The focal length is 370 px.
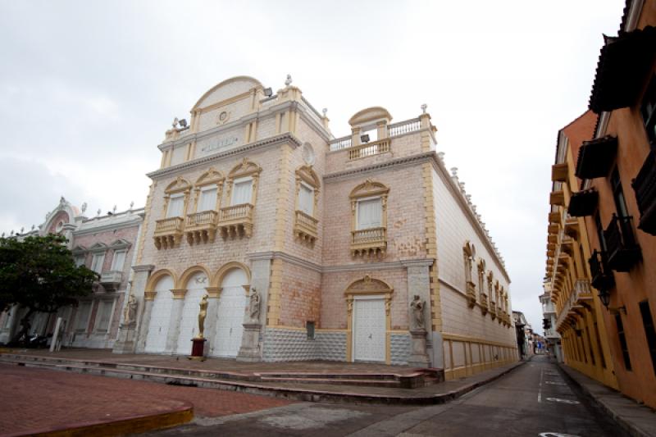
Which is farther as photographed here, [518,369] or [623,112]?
[518,369]

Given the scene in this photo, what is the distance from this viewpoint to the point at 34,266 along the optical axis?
2484cm

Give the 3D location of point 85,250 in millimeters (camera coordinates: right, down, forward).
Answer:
(-19167, 2530, 29344)

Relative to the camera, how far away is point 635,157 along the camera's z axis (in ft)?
23.2

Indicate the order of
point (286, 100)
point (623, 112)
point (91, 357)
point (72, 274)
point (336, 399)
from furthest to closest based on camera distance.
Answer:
point (72, 274)
point (286, 100)
point (91, 357)
point (336, 399)
point (623, 112)

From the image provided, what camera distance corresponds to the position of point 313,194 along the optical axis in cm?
2056

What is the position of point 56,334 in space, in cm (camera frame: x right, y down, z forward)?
(-1532, 656, 2091)

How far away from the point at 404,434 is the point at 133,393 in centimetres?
620

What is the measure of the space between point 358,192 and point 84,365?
14097 millimetres

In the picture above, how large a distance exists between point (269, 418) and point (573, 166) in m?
13.3

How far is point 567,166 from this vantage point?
48.2ft

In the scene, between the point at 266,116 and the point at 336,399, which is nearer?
the point at 336,399

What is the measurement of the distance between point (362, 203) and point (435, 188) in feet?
12.6

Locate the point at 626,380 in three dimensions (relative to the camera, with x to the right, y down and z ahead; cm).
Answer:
(837, 456, 1041)

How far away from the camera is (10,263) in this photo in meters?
25.3

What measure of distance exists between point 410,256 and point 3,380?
48.3ft

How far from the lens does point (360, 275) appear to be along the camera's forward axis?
1850 cm

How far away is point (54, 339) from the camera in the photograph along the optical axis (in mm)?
20938

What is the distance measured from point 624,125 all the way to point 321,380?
10110 mm

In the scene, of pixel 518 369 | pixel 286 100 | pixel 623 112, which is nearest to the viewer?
pixel 623 112

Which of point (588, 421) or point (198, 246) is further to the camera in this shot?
point (198, 246)

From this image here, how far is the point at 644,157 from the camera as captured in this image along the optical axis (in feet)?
21.4

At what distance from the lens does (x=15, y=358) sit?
16.5 m
